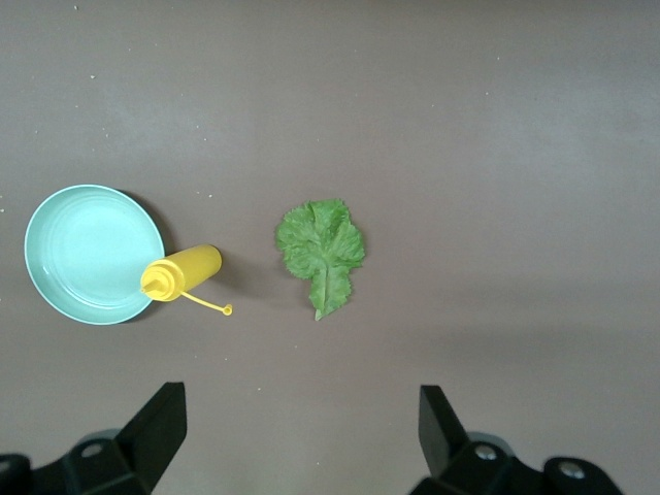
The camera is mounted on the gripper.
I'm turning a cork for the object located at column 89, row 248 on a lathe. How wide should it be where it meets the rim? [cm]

18.3 cm

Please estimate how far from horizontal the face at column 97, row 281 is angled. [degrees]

1 degree

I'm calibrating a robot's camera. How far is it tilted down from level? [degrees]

81 degrees

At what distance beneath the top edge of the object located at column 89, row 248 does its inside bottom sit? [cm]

1.7 cm

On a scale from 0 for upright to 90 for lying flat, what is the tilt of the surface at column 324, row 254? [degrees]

84 degrees

